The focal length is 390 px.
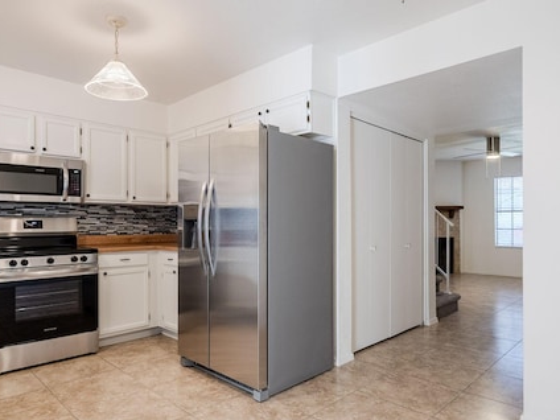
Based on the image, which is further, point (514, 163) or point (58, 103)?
point (514, 163)

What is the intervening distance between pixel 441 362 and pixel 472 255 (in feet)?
20.3

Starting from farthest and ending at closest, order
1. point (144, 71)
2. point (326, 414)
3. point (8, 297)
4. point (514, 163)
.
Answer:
point (514, 163) → point (144, 71) → point (8, 297) → point (326, 414)

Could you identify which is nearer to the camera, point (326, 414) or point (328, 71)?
point (326, 414)

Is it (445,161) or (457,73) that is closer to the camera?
(457,73)

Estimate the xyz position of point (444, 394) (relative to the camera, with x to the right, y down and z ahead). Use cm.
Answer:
(111, 126, 272)

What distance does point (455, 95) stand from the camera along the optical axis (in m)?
3.26

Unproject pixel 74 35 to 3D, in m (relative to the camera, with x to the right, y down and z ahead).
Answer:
(-1.48, -1.26, 2.79)

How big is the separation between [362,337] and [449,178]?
255 inches

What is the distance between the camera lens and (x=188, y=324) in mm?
3069

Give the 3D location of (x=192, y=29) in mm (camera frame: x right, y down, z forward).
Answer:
(-625, -1270, 2782)

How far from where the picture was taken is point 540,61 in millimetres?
2328

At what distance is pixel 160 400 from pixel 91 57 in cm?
270

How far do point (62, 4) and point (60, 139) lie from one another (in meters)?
1.52

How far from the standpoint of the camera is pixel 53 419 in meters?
2.26

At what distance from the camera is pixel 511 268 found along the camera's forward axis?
27.0 feet

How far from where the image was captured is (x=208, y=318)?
9.49 ft

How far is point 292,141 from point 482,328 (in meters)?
3.19

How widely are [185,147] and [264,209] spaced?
977mm

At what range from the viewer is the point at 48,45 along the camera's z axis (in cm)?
294

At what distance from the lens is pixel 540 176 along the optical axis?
2.31 metres

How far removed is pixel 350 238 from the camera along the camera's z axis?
3.36 metres

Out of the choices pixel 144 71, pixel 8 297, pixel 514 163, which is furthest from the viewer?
pixel 514 163
